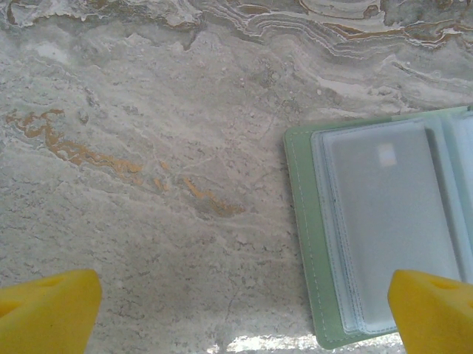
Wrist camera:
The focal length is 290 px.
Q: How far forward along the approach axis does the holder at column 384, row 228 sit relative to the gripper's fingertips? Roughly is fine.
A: 4 cm
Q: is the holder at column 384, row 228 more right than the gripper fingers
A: yes
